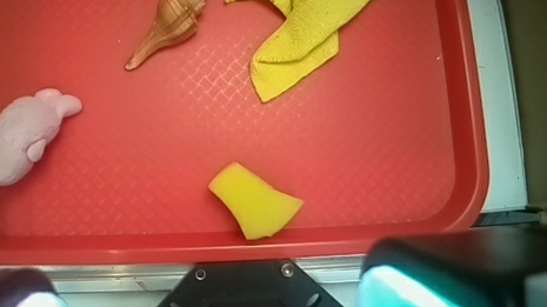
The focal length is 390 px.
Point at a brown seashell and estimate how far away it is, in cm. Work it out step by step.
Location: (172, 21)
Edge pixels: (154, 17), (191, 37)
Size in pixels = √((191 - 154)² + (37 - 17)²) = 42 px
Real size ≈ 3.2 cm
Depth = focal length · real size / size in pixels = 390 · 3.2 / 42 = 29.7 cm
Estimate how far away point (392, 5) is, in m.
0.33
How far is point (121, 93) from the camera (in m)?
0.30
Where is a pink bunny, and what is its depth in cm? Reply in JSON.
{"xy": [17, 146], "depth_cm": 26.0}
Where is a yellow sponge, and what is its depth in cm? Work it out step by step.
Location: (254, 199)
Edge pixels: (210, 182), (285, 226)
Size in pixels = √((285 - 210)² + (226 - 182)²) = 87 px
Real size ≈ 6.0 cm
Depth = focal length · real size / size in pixels = 390 · 6.0 / 87 = 26.9 cm
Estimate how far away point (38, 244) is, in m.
0.28
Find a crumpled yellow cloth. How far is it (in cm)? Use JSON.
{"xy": [313, 5], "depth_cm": 30.3}
